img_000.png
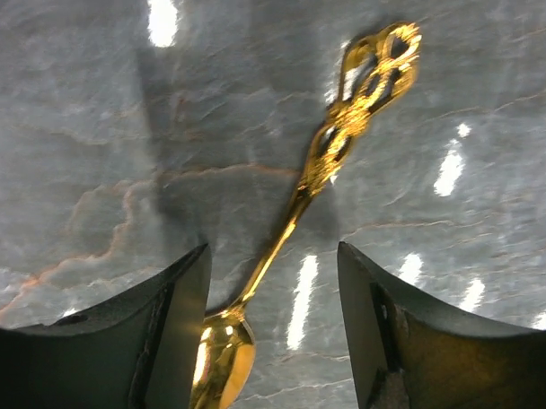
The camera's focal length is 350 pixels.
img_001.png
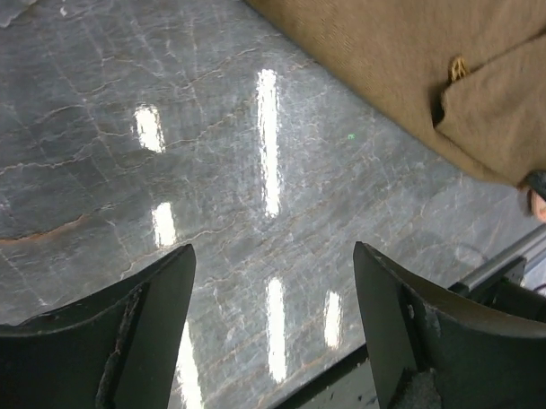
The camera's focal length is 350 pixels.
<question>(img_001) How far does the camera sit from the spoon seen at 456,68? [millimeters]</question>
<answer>286 mm.</answer>
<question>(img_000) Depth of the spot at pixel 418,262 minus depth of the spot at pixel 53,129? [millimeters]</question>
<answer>49 mm.</answer>
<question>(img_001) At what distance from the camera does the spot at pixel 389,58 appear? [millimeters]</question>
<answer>236 mm.</answer>
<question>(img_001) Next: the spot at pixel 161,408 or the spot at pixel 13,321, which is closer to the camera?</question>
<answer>The spot at pixel 161,408.</answer>
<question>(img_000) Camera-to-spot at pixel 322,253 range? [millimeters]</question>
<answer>158 mm.</answer>
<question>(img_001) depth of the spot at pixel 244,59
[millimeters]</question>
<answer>178 mm.</answer>
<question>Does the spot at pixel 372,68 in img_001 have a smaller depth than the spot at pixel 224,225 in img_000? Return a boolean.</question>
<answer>False</answer>
